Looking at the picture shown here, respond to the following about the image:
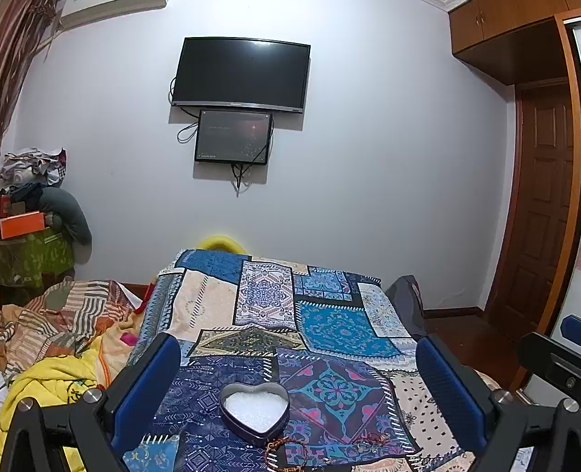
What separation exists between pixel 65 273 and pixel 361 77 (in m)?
2.199

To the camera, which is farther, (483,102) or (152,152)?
(483,102)

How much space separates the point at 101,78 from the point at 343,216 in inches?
70.52

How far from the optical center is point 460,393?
68 millimetres

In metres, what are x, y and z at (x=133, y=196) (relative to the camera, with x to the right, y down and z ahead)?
(-0.921, -0.244, 1.464)

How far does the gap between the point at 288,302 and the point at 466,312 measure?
6.384 feet

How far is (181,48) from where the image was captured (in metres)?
1.314

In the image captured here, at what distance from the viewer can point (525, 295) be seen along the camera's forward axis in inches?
57.62

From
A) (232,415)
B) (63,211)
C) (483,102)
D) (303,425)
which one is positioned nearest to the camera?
(232,415)

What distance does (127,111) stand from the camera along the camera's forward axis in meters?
1.348

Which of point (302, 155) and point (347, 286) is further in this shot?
point (302, 155)

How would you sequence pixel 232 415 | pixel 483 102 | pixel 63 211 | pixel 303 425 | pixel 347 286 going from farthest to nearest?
pixel 483 102 > pixel 63 211 > pixel 347 286 > pixel 303 425 > pixel 232 415

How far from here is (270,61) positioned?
1.346 meters

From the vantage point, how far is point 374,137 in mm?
1584

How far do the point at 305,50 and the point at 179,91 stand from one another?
0.736 metres

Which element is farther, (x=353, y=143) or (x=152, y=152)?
(x=353, y=143)

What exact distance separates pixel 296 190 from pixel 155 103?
3.251 feet

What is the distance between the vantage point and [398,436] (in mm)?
324

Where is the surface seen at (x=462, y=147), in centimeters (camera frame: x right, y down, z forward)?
(122.2, -66.2, 167.3)

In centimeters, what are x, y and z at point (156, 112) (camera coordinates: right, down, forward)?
(-77.3, -72.6, 138.1)

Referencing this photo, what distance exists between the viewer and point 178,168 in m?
1.475

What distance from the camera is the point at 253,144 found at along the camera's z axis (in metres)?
1.434

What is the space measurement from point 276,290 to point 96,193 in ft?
4.433
